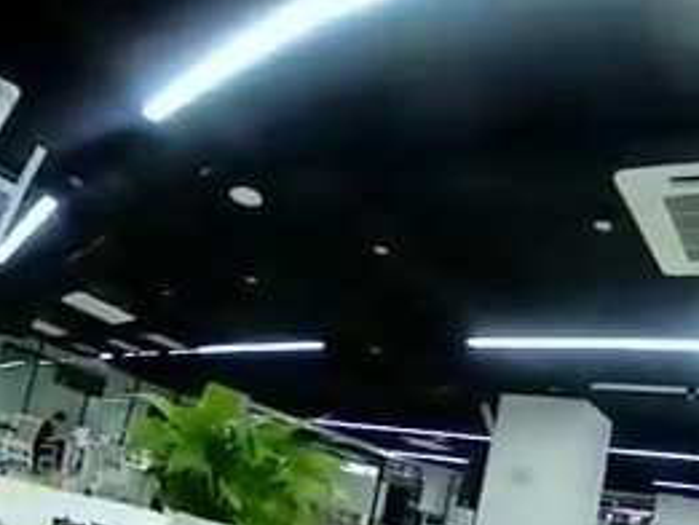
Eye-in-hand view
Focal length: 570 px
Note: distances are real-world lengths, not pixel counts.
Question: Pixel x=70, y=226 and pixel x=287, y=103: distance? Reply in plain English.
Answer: The vector from pixel x=70, y=226 to pixel x=287, y=103 has a length of 114.5 inches.

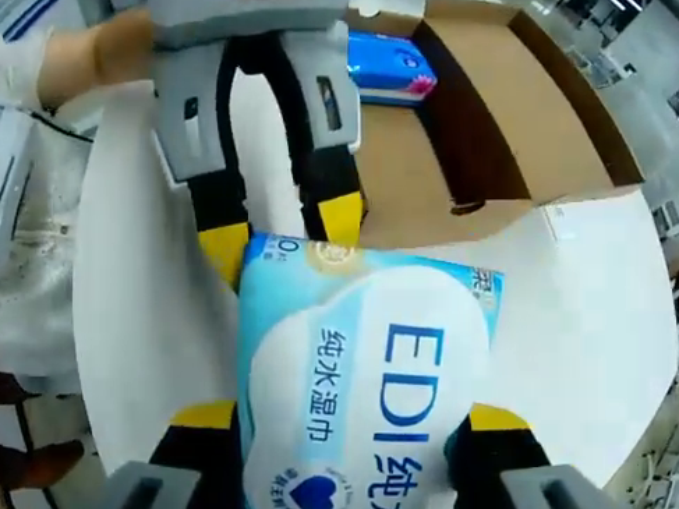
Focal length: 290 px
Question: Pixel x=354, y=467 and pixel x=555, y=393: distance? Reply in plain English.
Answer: The vector from pixel x=354, y=467 to pixel x=555, y=393 has a length of 12.9 inches.

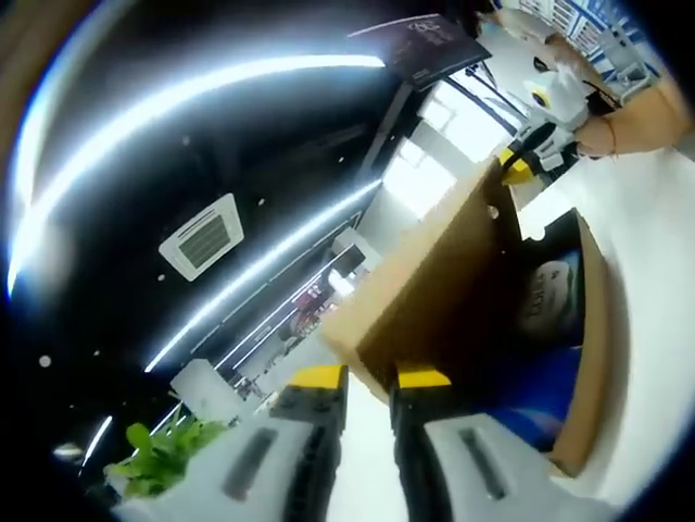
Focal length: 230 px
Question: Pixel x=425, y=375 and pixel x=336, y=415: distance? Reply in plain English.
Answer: The vector from pixel x=425, y=375 to pixel x=336, y=415 has a length of 1.8 inches.

